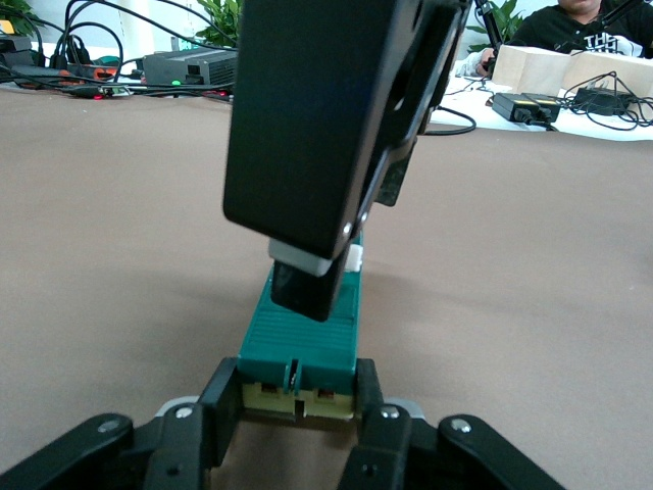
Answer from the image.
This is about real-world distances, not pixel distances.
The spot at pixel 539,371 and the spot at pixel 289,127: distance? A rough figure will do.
16 centimeters
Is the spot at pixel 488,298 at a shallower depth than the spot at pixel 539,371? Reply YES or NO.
NO
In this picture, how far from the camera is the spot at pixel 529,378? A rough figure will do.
18 centimeters
